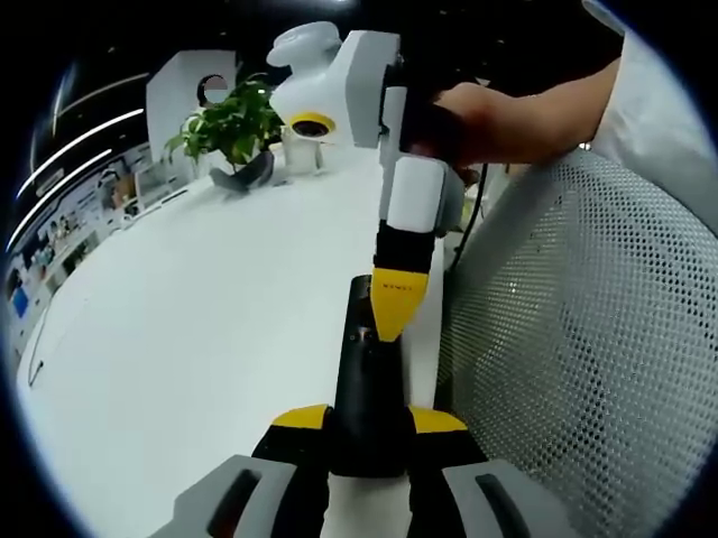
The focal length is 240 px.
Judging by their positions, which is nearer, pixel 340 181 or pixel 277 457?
pixel 277 457

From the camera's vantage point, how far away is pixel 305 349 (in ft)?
0.538

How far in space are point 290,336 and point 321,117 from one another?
0.156 meters

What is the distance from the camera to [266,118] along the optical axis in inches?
17.62

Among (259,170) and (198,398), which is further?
(259,170)

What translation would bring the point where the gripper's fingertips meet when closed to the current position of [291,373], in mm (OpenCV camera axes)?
(-52, 8, 24)

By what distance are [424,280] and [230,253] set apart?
268 mm

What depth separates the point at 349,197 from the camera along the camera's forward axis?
1.329ft

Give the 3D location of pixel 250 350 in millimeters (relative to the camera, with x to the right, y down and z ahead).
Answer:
(-92, 48, 161)

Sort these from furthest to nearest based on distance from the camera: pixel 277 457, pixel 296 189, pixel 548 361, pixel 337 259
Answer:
pixel 296 189 > pixel 337 259 > pixel 548 361 > pixel 277 457

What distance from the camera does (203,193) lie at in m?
0.560

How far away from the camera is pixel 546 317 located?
0.323 feet

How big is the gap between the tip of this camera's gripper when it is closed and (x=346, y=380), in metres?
0.013

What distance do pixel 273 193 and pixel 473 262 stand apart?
44.7 cm

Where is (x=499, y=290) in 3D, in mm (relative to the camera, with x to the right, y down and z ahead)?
(85, 2, 141)

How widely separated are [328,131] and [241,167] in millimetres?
549

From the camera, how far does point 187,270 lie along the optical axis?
0.801 feet

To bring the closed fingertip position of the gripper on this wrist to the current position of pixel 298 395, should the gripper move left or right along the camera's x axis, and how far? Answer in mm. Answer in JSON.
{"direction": "left", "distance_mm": 44}

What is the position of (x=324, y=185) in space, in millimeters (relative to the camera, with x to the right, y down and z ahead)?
(-102, -224, 477)

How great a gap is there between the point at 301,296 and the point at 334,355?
0.072 meters

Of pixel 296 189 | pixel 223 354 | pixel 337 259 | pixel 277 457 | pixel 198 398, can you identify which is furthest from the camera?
pixel 296 189

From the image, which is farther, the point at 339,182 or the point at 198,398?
the point at 339,182

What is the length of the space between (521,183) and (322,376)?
7.94 inches

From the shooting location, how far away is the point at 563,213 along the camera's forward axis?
0.099 metres

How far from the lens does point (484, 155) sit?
0.398ft

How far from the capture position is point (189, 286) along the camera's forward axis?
0.220 m

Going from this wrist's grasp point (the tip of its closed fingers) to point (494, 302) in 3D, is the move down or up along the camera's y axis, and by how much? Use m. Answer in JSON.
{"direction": "up", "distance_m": 0.041}
